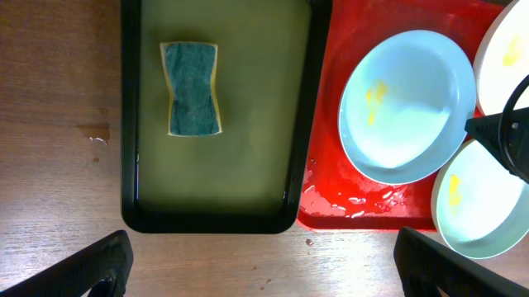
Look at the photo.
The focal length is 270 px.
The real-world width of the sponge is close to 4.5 centimeters.
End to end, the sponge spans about 8.9 centimeters.
